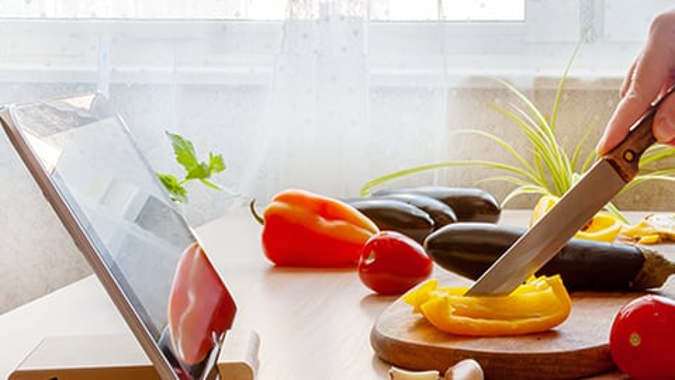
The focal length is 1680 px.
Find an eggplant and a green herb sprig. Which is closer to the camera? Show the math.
Eggplant: pixel (456, 200), depth ~ 179.5 cm
Green herb sprig: pixel (190, 169), depth ~ 152.4 cm
Comparison: 152.4 < 179.5
Answer: green herb sprig
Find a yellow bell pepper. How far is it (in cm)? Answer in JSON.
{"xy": [492, 310], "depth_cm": 120.7}
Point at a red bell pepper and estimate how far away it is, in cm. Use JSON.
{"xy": [314, 231], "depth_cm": 157.1}
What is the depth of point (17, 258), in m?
2.268
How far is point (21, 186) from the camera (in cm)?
227.2
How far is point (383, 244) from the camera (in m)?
1.423
